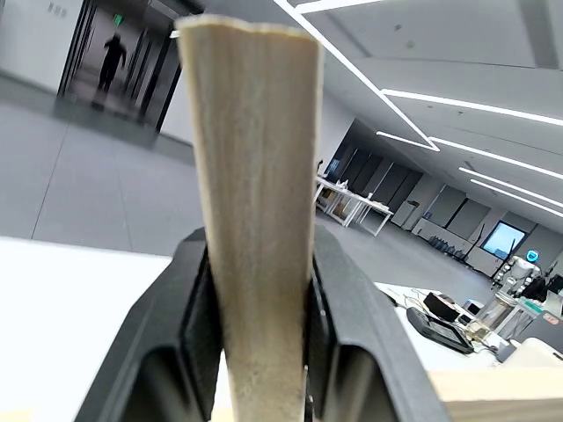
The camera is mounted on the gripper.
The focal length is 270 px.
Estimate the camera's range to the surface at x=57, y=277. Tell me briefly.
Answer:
It's about 14.1in away.
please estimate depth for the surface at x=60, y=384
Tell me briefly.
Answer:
Somewhere near 9.8in.
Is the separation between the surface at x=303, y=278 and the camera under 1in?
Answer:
no
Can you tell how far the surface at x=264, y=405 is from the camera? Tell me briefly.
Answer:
It's about 3.2in away.
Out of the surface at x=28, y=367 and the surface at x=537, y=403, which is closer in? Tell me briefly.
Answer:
Should be the surface at x=537, y=403.
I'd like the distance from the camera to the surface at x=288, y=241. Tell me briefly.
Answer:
That's 2.4in.
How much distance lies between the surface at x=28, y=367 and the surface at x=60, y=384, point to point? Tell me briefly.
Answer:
Around 1.4in.
